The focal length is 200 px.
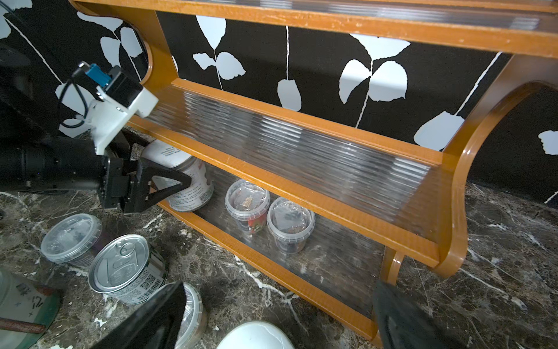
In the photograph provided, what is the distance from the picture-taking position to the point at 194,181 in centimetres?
31.6

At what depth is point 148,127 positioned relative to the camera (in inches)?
11.46

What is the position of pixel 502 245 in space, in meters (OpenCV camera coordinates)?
(0.383, 0.104, 0.328)

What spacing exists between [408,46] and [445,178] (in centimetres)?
27.5

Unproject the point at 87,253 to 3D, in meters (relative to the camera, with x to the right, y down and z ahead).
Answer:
(-0.283, 0.103, 0.291)

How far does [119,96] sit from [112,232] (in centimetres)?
25.7

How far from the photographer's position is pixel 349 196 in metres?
0.210

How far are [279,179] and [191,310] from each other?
0.573 ft

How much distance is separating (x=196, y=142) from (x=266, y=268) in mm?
198

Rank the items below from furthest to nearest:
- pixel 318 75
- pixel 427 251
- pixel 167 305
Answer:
1. pixel 318 75
2. pixel 427 251
3. pixel 167 305

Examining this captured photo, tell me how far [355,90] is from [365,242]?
0.315m

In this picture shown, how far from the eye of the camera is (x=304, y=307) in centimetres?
28.0

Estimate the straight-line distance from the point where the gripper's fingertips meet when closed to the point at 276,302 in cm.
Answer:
22.3

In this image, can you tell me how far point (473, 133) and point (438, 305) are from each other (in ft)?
0.759

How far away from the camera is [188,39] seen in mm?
589

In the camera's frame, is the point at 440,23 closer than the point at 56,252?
Yes

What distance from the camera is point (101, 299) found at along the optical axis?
0.960ft

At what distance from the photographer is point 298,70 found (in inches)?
19.19

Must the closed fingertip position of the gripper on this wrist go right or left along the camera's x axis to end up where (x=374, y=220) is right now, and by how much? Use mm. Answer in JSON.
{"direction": "right", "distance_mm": 93}

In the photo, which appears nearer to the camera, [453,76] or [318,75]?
[453,76]

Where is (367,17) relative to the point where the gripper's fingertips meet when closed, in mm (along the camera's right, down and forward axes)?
(54, -141, 21)

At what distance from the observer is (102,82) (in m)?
0.225

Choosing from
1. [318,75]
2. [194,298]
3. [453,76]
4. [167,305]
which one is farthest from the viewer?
[318,75]

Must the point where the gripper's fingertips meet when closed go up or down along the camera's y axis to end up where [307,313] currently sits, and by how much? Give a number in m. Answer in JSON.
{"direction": "down", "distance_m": 0.125}

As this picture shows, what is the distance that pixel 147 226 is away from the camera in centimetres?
36.8

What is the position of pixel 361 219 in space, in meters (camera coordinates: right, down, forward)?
(0.081, 0.036, 0.187)

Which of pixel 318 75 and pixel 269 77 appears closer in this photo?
pixel 318 75
